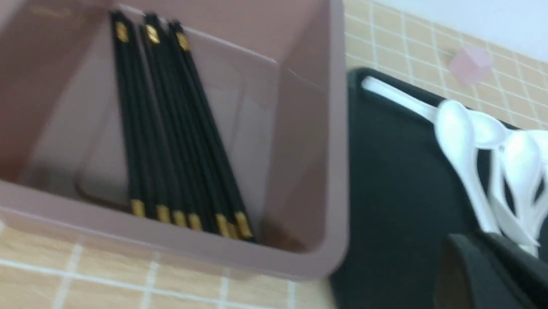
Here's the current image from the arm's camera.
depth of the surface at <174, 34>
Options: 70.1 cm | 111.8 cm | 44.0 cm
44.0 cm
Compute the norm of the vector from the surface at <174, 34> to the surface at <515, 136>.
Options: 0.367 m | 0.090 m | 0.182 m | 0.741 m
0.367 m
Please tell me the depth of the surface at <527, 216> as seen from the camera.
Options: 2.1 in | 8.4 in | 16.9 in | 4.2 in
16.9 in
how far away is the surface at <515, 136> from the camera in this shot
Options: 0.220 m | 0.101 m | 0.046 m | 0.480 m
0.480 m
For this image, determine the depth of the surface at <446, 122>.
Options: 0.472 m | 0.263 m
0.472 m
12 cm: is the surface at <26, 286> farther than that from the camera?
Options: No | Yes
Yes
